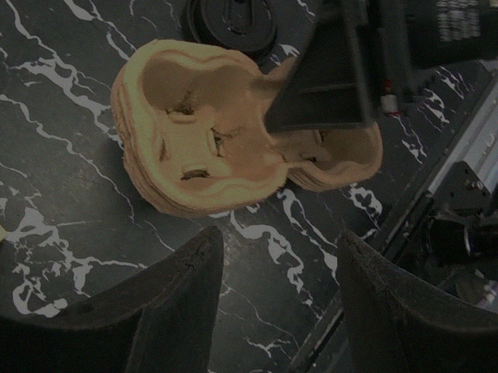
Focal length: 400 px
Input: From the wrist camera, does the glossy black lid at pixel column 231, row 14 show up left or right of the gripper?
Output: Left.
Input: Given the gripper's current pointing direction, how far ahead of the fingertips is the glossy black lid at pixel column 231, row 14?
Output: Around 26.1 cm.
